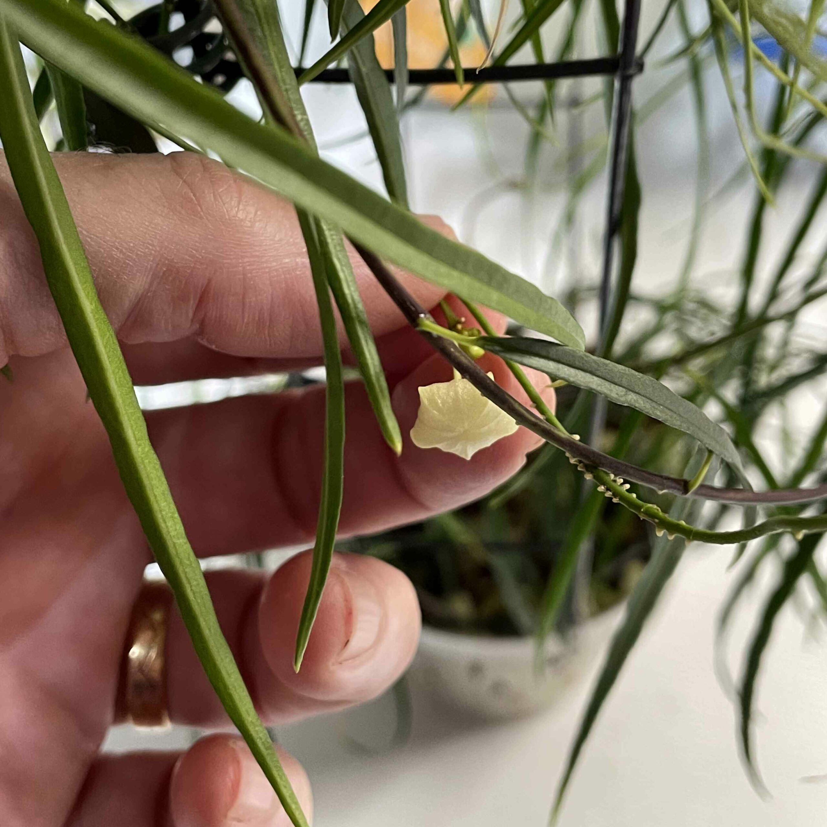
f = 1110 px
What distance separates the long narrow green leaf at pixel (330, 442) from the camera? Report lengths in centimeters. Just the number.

14.3

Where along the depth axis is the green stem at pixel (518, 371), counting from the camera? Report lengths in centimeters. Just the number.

15.3

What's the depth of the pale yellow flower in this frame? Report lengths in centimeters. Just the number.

15.7

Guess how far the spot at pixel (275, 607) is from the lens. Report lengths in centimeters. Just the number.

20.7

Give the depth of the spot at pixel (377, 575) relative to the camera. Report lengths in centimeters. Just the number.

21.6

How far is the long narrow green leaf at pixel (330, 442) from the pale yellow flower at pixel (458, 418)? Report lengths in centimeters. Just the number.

2.3

